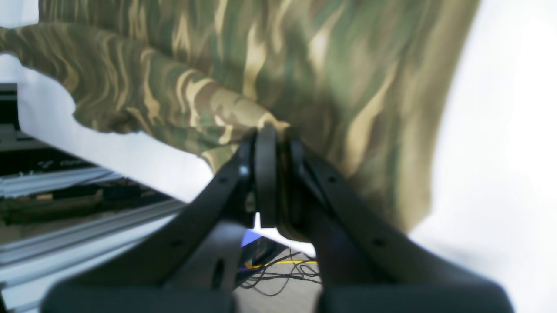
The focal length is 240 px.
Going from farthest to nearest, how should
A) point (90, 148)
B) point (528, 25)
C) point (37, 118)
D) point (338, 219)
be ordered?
1. point (37, 118)
2. point (90, 148)
3. point (528, 25)
4. point (338, 219)

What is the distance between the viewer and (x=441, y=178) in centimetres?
12.2

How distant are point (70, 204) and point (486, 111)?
4.023 feet

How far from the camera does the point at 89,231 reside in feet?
0.891

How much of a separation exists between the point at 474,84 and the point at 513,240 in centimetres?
7.6

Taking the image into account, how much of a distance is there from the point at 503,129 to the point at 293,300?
3.899 feet

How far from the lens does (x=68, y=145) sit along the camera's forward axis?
0.417 m

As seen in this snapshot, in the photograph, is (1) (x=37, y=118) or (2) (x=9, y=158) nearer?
(1) (x=37, y=118)

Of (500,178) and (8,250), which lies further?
(8,250)

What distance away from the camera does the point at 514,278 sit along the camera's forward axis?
0.113 meters

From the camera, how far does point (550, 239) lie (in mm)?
105

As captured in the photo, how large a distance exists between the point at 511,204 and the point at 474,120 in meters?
0.043

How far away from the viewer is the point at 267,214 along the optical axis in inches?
3.89

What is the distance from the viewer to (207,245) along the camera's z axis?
6.1 centimetres

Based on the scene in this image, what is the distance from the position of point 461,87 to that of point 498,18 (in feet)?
0.106

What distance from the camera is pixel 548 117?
0.099 metres

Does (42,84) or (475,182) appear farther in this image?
(42,84)

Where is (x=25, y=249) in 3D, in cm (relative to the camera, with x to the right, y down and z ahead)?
(-25.0, 9.1, 22.9)

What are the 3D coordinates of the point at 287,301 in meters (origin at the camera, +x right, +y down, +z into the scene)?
(0.039, 0.673, 1.106)

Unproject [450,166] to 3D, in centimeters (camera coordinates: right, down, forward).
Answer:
(8.7, 0.5, 12.1)

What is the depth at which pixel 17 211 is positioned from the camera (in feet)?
2.644

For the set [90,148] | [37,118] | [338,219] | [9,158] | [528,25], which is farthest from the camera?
[9,158]

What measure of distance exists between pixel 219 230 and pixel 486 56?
5.38 inches
